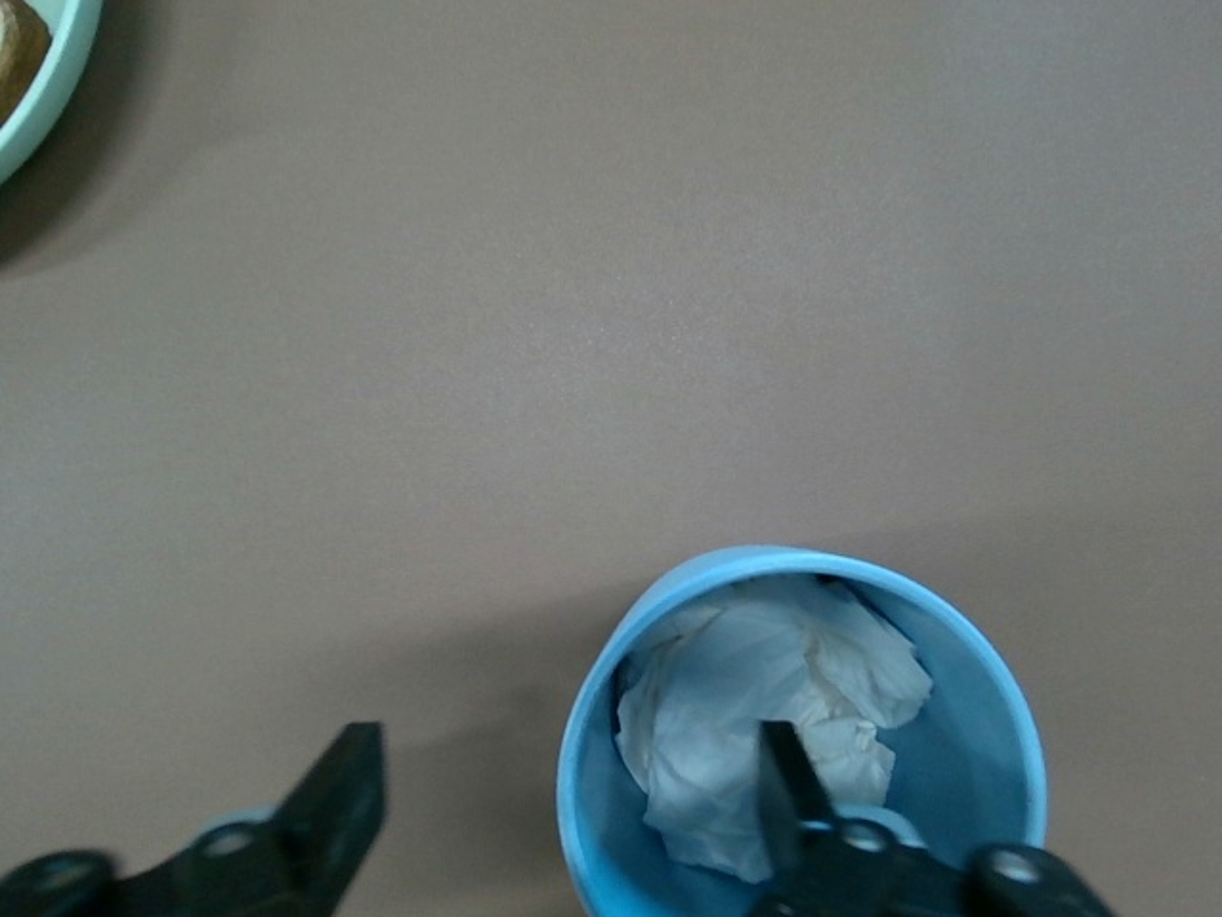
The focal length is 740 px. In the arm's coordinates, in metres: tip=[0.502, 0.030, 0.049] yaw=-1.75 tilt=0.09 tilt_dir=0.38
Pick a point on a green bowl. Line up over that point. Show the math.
Green bowl: at (48, 81)
Going straight down, the gripper lands at: (570, 747)
Offset right in the picture ~ -0.148 m
Offset up in the picture ~ 0.171 m
Picture right, in the arm's axes = (cos(yaw), sin(yaw)) = (cos(-1.75), sin(-1.75)) = (-0.178, -0.984)
Picture up, in the arm's axes = (-sin(yaw), cos(yaw)) = (0.984, -0.178)
Move = offset right * picture right + offset up * picture up = -0.148 * (-0.178, -0.984) + 0.171 * (0.984, -0.178) = (0.195, 0.115) m
Goal = tip + move = (0.502, 0.030) + (0.195, 0.115) = (0.697, 0.145) m
Length of the move = sqrt(0.195**2 + 0.115**2) = 0.226 m
Lined up already (within 0.02 m)? 0.226 >= 0.02, so no
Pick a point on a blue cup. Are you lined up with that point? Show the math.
Blue cup: at (969, 784)
Going straight down, the gripper lands at: (570, 747)
Offset right in the picture ~ 0.078 m
Offset up in the picture ~ 0.001 m
Picture right, in the arm's axes = (cos(yaw), sin(yaw)) = (cos(-1.75), sin(-1.75)) = (-0.178, -0.984)
Picture up, in the arm's axes = (-sin(yaw), cos(yaw)) = (0.984, -0.178)
Move = offset right * picture right + offset up * picture up = 0.078 * (-0.178, -0.984) + 0.001 * (0.984, -0.178) = (-0.013, -0.077) m
Goal = tip + move = (0.502, 0.030) + (-0.013, -0.077) = (0.489, -0.047) m
Length of the move = sqrt((-0.013)**2 + (-0.077)**2) = 0.078 m
Lined up (within 0.02 m)? 0.078 >= 0.02, so no
